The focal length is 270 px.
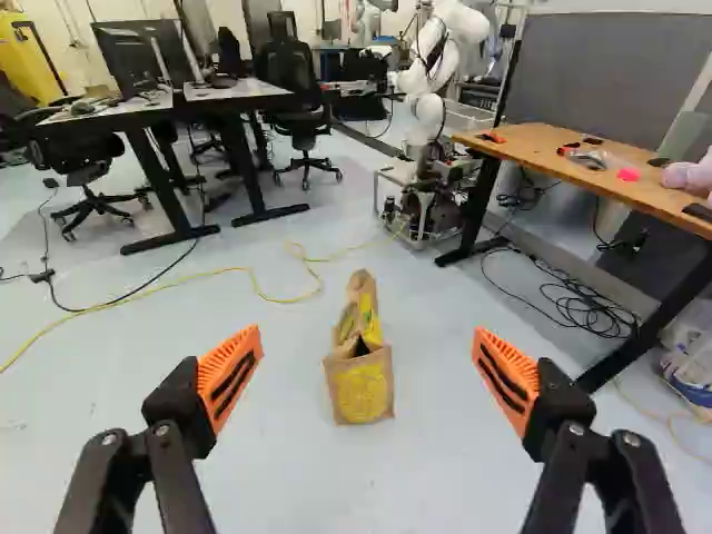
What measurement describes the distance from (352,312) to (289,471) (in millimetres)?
567

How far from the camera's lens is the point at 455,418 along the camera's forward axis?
3.111ft

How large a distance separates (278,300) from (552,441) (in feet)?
4.559

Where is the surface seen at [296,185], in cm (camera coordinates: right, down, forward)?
(-66.7, -88.7, 255.4)

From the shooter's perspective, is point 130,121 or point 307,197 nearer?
point 130,121

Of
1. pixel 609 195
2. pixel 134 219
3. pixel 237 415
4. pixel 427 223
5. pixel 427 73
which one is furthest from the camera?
pixel 134 219

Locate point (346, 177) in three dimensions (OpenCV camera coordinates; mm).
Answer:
(-197, -1015, 2696)

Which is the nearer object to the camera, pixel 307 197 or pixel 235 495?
pixel 235 495

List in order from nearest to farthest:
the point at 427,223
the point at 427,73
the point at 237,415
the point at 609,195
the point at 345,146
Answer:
the point at 609,195, the point at 237,415, the point at 427,73, the point at 427,223, the point at 345,146

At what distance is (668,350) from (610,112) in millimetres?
1084

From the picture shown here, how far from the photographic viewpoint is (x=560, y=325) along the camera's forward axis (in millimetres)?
1263

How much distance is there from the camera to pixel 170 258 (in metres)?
1.660

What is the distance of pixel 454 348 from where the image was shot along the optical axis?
1171mm

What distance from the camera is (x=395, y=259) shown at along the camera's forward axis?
64.86 inches

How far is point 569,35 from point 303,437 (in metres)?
2.027

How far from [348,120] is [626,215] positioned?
4441mm

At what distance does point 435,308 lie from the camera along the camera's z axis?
1345 millimetres

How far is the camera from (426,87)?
1.270m

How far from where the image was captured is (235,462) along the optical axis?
2.780 ft

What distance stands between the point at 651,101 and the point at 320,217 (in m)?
1.857

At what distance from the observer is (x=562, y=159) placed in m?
0.953

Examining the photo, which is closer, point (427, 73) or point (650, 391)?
point (650, 391)

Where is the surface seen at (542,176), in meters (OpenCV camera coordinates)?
(0.889, -0.511, 1.335)
